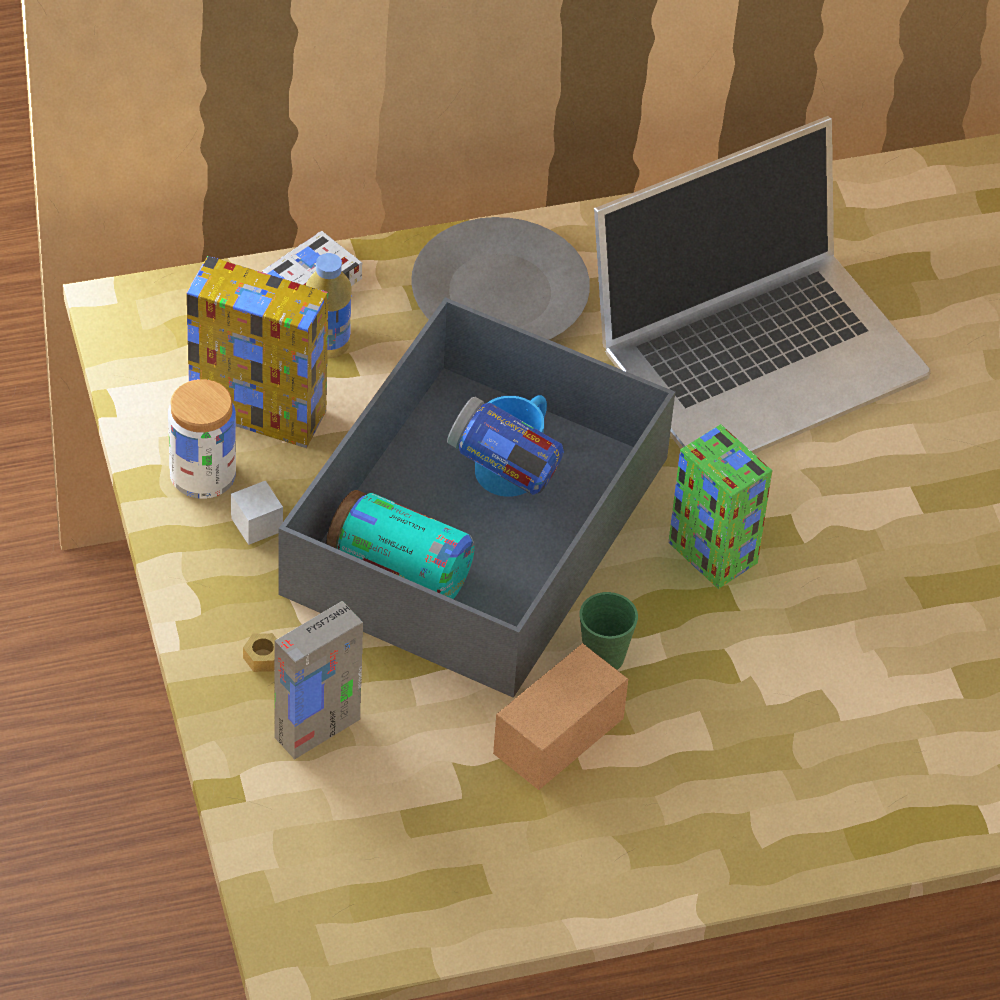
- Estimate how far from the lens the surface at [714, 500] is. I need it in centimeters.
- 424cm.
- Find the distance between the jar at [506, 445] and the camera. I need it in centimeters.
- 427cm.
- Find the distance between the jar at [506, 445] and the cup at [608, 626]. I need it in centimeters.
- 23cm.
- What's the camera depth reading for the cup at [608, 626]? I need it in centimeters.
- 426cm.
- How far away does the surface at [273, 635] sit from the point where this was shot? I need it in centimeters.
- 424cm.
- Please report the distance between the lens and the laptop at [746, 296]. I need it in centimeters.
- 461cm.
